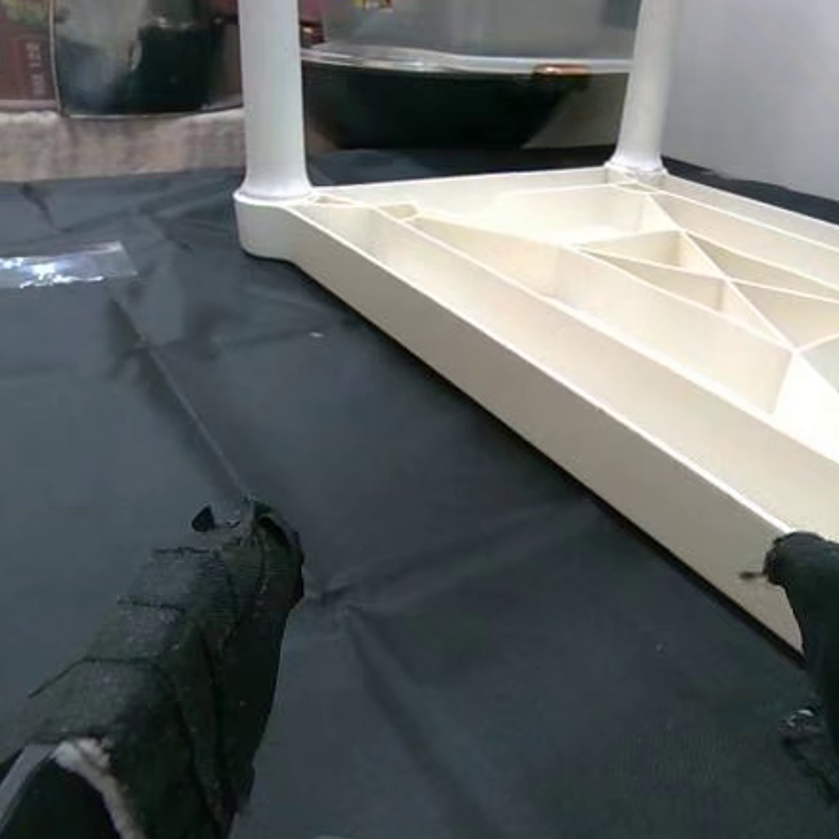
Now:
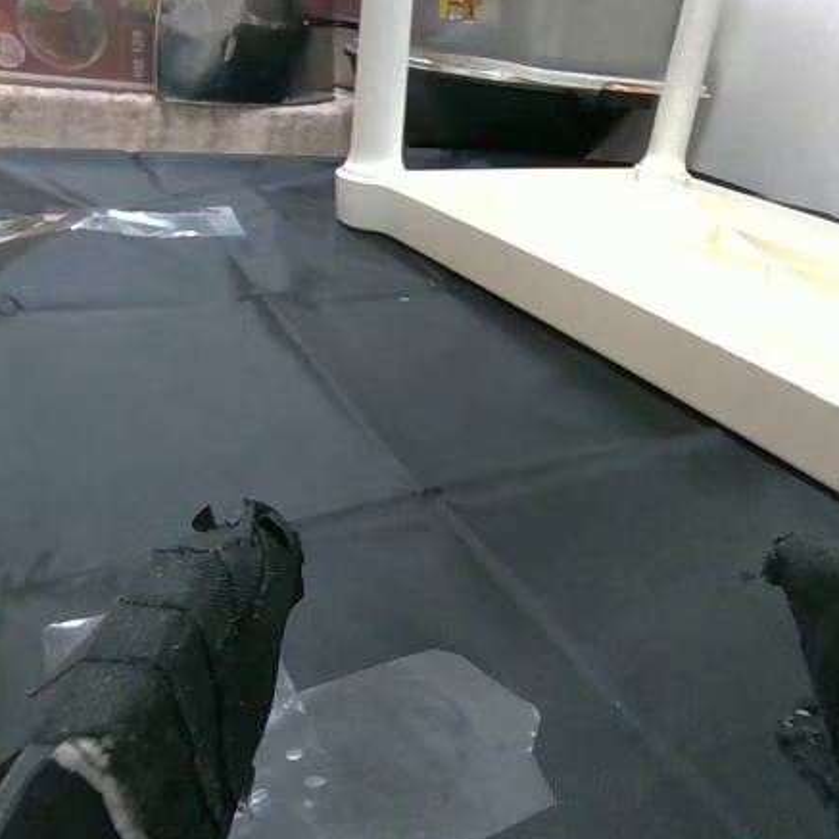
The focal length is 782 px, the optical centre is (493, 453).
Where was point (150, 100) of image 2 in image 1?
[54, 118]
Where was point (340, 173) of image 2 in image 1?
[238, 196]
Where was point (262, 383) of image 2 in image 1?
[135, 465]
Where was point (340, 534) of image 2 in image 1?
hidden
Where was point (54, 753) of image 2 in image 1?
on the gripper
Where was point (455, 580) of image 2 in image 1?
[348, 722]
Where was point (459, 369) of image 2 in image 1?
[372, 421]
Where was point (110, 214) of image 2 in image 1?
out of view
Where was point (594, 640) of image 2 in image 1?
[516, 793]
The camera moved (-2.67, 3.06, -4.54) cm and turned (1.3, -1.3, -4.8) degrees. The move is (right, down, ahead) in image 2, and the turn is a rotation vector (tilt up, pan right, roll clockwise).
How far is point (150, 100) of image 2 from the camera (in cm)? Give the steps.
Same point in image 1: (54, 118)
Lens distortion: small
Without the rotation = (54, 118) rotated by (-1.3, 1.3, 4.8) degrees = (109, 109)
Disparity in x = 109 - 150 = -41 px
Pixels from centre = 109 - 493 = -384 px
Depth = (focal length · move right - pixels from centre · move ahead) / disparity = (782 · (-2.67) - (-384) · (-4.54)) / (-41) = (-2087.94 - 1743.36) / (-41) = -3831.3 / (-41) = 93.4 cm
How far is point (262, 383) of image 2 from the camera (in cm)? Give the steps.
Same point in image 1: (135, 465)
Lens distortion: small
Without the rotation = (135, 465) rotated by (-1.3, 1.3, 4.8) degrees = (156, 454)
Disparity in x = 156 - 262 = -106 px
Pixels from centre = 156 - 493 = -337 px
Depth = (focal length · move right - pixels from centre · move ahead) / disparity = (782 · (-2.67) - (-337) · (-4.54)) / (-106) = (-2087.94 - 1529.98) / (-106) = -3617.92 / (-106) = 34.1 cm
